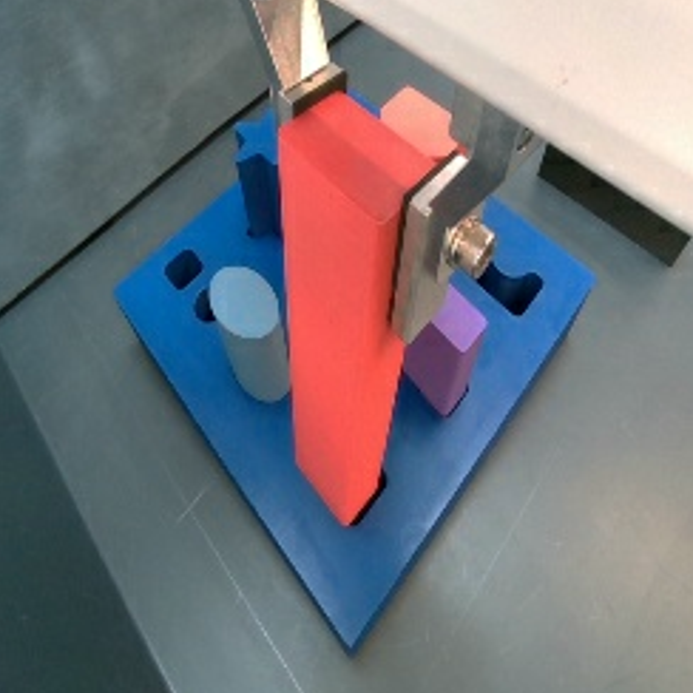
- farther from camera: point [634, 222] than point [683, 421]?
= Yes.
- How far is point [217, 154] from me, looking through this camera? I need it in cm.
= 42.7
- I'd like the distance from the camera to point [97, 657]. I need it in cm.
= 21.9
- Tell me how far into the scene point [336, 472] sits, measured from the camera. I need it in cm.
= 19.5
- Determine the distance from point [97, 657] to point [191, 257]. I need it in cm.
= 19.1
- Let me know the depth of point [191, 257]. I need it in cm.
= 31.1
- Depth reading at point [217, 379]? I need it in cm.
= 26.6
